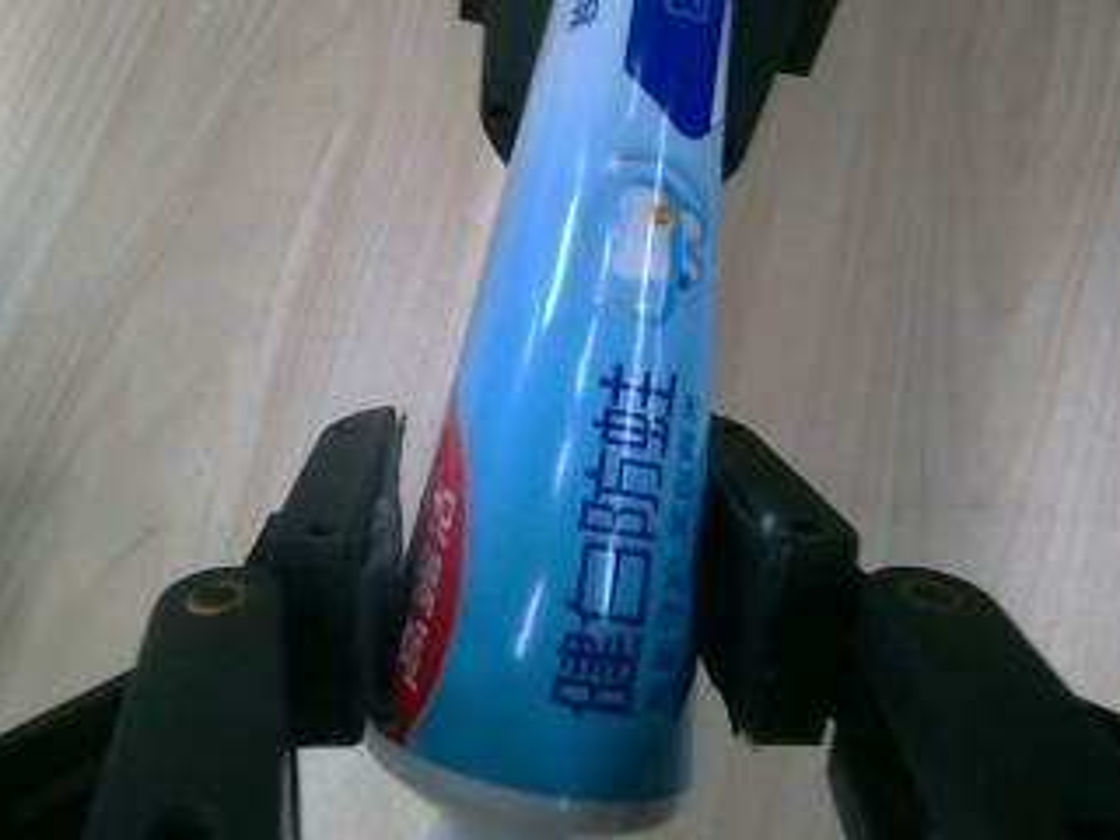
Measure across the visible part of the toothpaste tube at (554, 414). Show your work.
Real size ≈ 2.4 cm
Opposite edges: (451, 409), (706, 423)
Apparent size = √((706 - 451)² + (423 - 409)²) = 255 px
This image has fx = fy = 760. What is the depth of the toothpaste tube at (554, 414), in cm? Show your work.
Distance = focal length × real size / apparent size = 760 × 2.4 / 255 = 7.2 cm
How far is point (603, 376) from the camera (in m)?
0.069
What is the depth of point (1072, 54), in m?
0.175
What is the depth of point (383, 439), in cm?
9.1
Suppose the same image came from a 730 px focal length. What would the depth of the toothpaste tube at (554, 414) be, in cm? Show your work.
Distance = focal length × real size / apparent size = 730 × 2.4 / 255 = 6.9 cm
